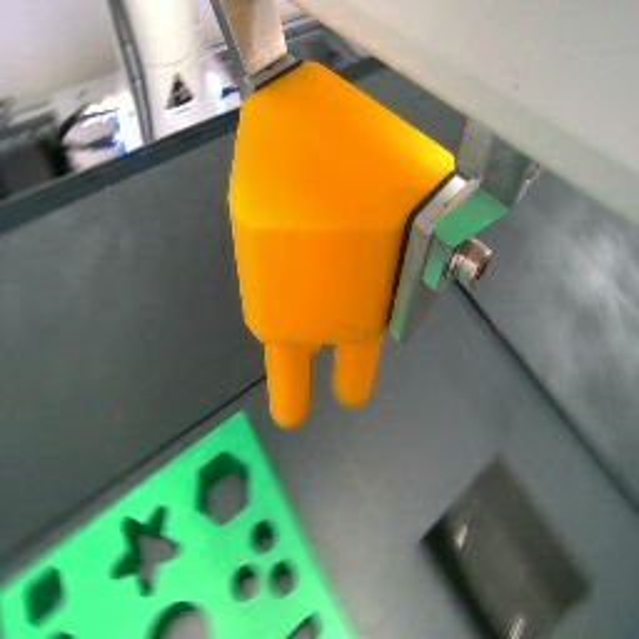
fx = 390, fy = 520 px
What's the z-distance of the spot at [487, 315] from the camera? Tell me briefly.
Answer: About 0.527m from the camera.
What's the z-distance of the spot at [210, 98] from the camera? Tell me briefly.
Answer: About 0.572m from the camera.
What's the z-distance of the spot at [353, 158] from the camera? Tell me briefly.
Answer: About 0.121m from the camera.
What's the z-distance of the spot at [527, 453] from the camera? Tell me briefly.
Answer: About 0.455m from the camera.
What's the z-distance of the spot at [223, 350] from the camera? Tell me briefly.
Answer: About 0.443m from the camera.
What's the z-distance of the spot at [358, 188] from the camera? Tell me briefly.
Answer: About 0.114m from the camera.
